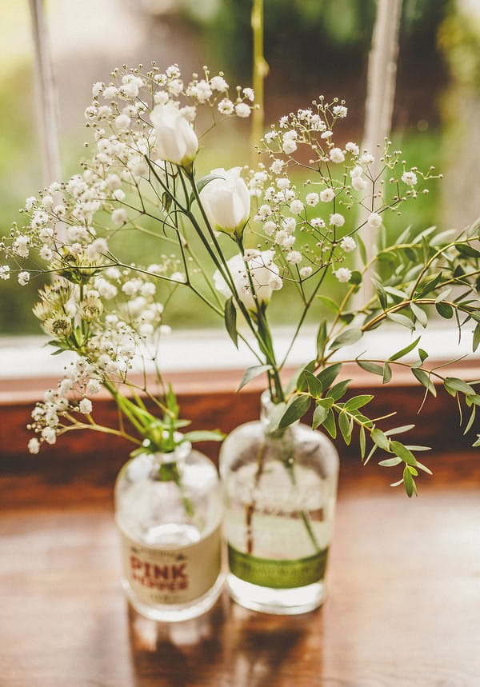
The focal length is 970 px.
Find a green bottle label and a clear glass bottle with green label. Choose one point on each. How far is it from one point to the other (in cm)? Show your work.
Green bottle label: pixel (278, 569), depth ≈ 76.6 cm
Clear glass bottle with green label: pixel (278, 513), depth ≈ 76.0 cm
Gap in the image plane ≈ 4.5 cm
Depth gap = 76.6 - 76.0 = 0.6 cm
Distance = sqrt(gap in the image plane^2 + depth gap^2) = sqrt(4.5^2 + 0.6^2) = 4.5 cm
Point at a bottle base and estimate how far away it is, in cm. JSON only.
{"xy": [276, 597], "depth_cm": 78.5}
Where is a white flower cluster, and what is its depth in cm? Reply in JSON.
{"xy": [321, 197], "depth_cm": 62.3}
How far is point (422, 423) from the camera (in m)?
0.965
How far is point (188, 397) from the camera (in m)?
0.928
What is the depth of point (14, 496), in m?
0.918
